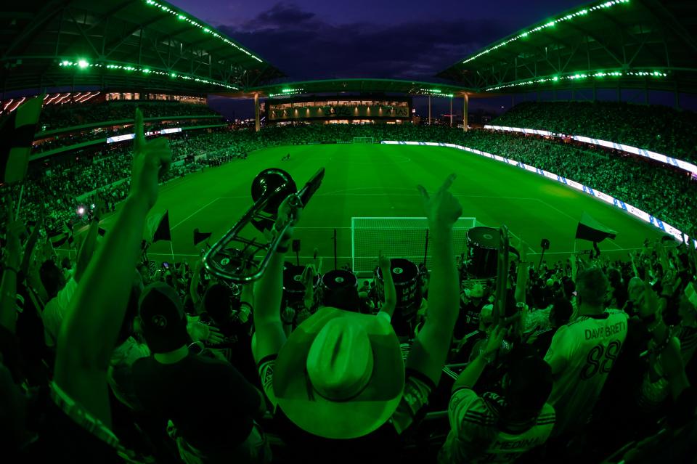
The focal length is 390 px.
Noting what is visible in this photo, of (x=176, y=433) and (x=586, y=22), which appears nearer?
(x=176, y=433)

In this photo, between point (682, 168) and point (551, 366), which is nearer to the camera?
point (551, 366)

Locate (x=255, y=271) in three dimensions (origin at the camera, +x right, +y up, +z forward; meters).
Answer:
(-0.57, -0.25, 2.39)

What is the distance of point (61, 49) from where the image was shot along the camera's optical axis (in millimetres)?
29641

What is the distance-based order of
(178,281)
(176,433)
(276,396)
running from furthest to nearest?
(178,281), (176,433), (276,396)

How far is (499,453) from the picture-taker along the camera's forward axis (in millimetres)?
2227

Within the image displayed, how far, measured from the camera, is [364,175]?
123ft

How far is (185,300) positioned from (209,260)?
5.33 m

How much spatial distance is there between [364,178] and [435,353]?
34548 millimetres

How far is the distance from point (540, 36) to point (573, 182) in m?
14.7

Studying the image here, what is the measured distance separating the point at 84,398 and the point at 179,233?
22.8 m

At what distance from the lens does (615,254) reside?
746 inches

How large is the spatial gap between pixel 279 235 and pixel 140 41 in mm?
37170

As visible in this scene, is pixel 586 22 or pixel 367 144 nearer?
pixel 586 22

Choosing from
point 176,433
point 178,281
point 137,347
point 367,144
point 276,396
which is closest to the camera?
point 276,396

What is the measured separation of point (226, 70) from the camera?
58125mm

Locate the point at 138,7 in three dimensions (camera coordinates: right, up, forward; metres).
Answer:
(-15.19, 16.21, 27.88)

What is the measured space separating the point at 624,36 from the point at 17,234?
38.8 meters

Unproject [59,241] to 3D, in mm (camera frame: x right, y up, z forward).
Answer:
(-7499, -245, 10023)

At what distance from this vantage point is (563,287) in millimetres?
7867

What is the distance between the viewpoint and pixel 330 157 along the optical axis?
4919 cm

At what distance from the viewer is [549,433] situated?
231cm

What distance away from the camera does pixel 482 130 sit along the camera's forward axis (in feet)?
226
